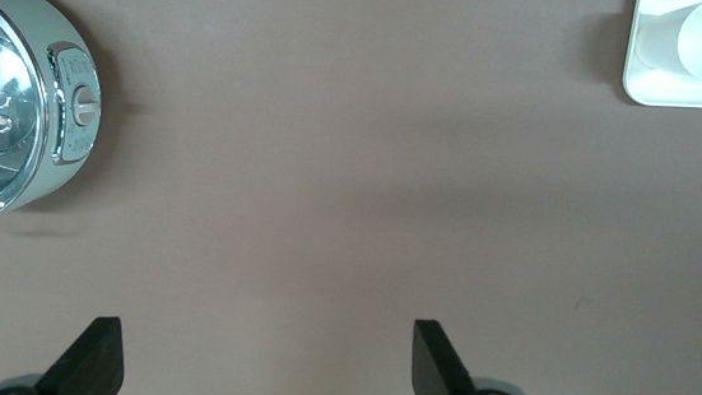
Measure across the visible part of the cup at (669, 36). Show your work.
Actual span ~ 5.7 cm
Endpoints: (669, 13), (669, 70)
Span in pixels = 70 - 13 = 57 px
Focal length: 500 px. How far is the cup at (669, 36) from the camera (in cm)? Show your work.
Distance from the camera = focal length * actual span / span in pixels = 500 * 5.7 / 57 = 50.0 cm
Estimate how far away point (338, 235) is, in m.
0.600
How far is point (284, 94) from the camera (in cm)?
56.8
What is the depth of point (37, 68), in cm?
43.8
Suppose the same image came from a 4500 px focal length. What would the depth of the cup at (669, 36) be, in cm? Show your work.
Distance from the camera = focal length * actual span / span in pixels = 4500 * 5.7 / 57 = 450.0 cm
